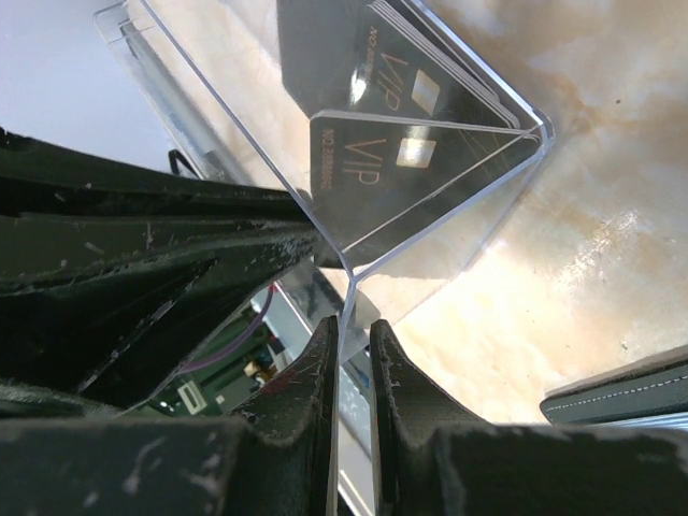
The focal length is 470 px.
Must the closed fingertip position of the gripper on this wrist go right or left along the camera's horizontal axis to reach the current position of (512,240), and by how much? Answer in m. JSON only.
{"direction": "right", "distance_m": 0.049}

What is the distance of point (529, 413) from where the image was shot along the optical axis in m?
0.20

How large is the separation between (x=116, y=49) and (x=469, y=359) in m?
0.58

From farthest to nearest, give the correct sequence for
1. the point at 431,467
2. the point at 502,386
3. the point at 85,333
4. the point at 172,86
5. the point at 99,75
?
the point at 99,75 → the point at 172,86 → the point at 502,386 → the point at 85,333 → the point at 431,467

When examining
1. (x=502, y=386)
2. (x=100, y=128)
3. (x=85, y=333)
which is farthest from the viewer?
(x=100, y=128)

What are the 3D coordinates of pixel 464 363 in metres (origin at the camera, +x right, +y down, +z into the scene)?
(0.062, 0.054, 0.235)

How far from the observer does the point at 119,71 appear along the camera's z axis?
61.7cm

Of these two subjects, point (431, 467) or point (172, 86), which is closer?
point (431, 467)

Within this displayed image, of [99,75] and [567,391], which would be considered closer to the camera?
[567,391]

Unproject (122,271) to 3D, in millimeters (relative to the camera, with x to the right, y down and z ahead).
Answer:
(-54, 3, 115)

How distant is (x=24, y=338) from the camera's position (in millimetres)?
113

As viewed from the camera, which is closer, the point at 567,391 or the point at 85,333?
the point at 85,333

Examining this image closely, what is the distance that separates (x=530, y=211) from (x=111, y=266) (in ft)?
0.36

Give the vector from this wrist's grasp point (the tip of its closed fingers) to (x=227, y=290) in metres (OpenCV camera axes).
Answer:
(-0.040, -0.012, -0.007)

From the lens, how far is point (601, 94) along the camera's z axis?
9.4 cm

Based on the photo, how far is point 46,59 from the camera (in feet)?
1.82

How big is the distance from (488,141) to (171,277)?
93mm

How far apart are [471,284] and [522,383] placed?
0.162 ft

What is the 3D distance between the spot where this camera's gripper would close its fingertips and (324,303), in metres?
0.29

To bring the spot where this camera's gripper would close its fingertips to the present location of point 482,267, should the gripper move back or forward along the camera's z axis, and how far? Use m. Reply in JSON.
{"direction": "forward", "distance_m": 0.021}

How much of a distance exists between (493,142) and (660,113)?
43 mm

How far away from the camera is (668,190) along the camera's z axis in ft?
0.30

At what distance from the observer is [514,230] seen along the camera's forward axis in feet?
0.47

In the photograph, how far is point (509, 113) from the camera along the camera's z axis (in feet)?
0.38

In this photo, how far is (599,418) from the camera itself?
0.15 m

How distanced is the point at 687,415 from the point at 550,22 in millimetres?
99

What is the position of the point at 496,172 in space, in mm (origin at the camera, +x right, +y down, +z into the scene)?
(43, -24, 128)
